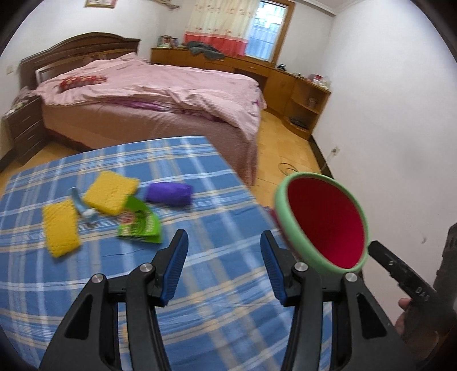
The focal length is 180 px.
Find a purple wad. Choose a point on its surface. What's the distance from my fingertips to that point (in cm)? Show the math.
Where the fingertips would meet: pixel (225, 234), depth ≈ 13.1 cm
Purple wad: pixel (168, 194), depth ≈ 24.8 cm
Forward = object depth − fingertip depth = 24.8 − 13.1 = 11.7 cm
Right of the fingertips ≈ -8.4 cm
Down from the fingertips ≈ -2.7 cm
Straight-line distance = √(forward² + right² + down²) = √(11.7² + (-8.4)² + (-2.7)²) = 14.7 cm
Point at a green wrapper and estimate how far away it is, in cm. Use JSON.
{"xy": [140, 223], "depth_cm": 21.4}
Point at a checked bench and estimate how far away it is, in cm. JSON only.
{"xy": [199, 313], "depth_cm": 15.7}
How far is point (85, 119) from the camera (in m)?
0.798
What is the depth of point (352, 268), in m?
0.232
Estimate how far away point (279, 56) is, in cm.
245.7
